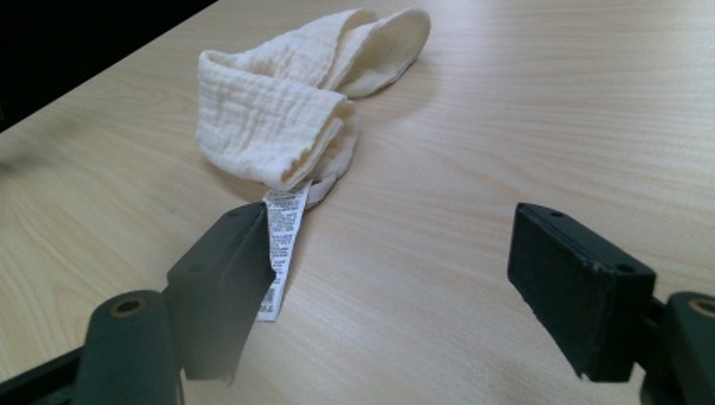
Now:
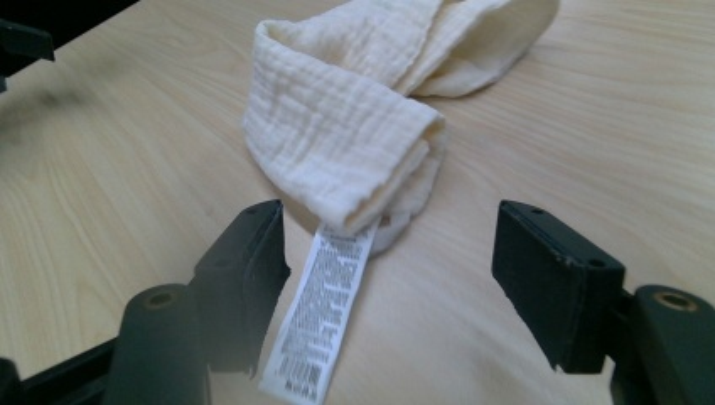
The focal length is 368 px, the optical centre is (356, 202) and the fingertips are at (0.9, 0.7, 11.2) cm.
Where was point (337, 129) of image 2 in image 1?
[270, 118]
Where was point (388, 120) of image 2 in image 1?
[308, 105]
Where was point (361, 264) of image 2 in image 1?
[300, 212]
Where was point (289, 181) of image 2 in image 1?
[236, 163]
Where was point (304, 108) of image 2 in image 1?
[243, 108]
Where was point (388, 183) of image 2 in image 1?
[313, 148]
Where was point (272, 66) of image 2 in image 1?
[214, 81]
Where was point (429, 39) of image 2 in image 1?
[337, 55]
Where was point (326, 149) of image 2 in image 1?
[263, 135]
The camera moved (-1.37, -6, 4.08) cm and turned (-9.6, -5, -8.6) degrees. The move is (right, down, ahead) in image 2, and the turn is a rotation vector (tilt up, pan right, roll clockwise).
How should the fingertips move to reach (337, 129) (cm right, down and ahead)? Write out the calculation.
Match in image 1: (270, 118)
Lens distortion: small
Corrected for the turn = (270, 118) rotated by (9.6, 5, 8.6) degrees = (318, 42)
Parallax in y = 42 - 129 = -87 px
Pixels from centre = 42 - 202 = -160 px
Depth = (focal length * move down - pixels from centre * move ahead) / parallax = (368 * (-6) - (-160) * 4.08) / (-87) = (-2208 - (-652.8)) / (-87) = -1555.2 / (-87) = 17.9 cm
Right of the camera = (x - centre x) * depth / focal length = (337 - 356) * 17.9 / 368 = -0.9 cm
Down from the camera = (y - centre y) * depth / focal length = (129 - 202) * 17.9 / 368 = -3.6 cm
From the fingertips = (right, down, depth) - fingertips = (-0.9, -3.6, 17.9) - (0.9, 0.7, 11.2) = (-1.8, -4.3, 6.7) cm
Between the fingers? no
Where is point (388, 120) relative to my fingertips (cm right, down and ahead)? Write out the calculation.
Match in image 1: (308, 105)
Lens distortion: small
Corrected for the turn = (308, 105) rotated by (9.6, 5, 8.6) degrees = (359, 32)
Parallax in y = 32 - 120 = -88 px
Pixels from centre = 32 - 202 = -170 px
Depth = (focal length * move down - pixels from centre * move ahead) / parallax = (368 * (-6) - (-170) * 4.08) / (-88) = (-2208 - (-693.6)) / (-88) = -1514.4 / (-88) = 17.2 cm
Right of the camera = (x - centre x) * depth / focal length = (388 - 356) * 17.2 / 368 = 1.5 cm
Down from the camera = (y - centre y) * depth / focal length = (120 - 202) * 17.2 / 368 = -3.8 cm
From the fingertips = (right, down, depth) - fingertips = (1.5, -3.8, 17.2) - (0.9, 0.7, 11.2) = (0.6, -4.5, 6.0) cm
Between the fingers? no
